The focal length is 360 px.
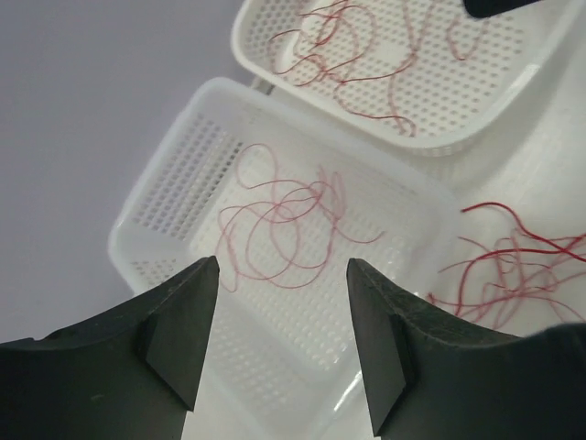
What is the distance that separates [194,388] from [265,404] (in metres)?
0.24

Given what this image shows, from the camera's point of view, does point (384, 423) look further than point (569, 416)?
Yes

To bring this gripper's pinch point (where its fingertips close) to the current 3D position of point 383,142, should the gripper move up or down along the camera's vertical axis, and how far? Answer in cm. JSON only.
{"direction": "up", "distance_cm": 10.3}

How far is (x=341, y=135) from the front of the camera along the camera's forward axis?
1.096 feet

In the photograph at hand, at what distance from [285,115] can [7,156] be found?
27.8cm

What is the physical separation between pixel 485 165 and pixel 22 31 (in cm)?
45.7

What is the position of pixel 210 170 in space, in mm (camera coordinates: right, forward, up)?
(-116, 486, 74)

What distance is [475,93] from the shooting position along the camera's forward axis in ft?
1.26

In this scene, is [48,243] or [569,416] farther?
[48,243]

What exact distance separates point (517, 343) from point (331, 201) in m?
0.39

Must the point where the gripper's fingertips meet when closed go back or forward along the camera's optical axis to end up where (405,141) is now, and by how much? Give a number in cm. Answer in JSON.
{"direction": "forward", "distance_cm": 17.4}

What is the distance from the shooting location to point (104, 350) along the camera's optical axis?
0.06m

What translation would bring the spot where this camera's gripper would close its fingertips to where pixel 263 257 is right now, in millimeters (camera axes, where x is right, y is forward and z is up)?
(-35, 306, -24)

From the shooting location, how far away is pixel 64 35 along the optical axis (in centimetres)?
34.2

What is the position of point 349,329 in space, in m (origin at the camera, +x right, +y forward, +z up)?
(0.058, 0.388, -0.113)

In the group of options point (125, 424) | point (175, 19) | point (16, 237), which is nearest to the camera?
point (125, 424)

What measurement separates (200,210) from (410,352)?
463 mm

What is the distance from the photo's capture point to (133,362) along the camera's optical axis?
0.238ft

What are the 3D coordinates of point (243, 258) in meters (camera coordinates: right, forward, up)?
(-0.069, 0.469, -0.044)

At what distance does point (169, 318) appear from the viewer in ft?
0.30

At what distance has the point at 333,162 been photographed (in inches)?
14.65

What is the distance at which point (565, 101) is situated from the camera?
348mm

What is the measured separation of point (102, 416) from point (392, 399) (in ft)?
0.20

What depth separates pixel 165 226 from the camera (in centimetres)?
48.3

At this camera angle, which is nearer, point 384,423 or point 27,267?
point 384,423

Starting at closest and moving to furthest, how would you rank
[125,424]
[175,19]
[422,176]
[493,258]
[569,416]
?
[569,416]
[125,424]
[422,176]
[493,258]
[175,19]

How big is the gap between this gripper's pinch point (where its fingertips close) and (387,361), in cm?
7.2
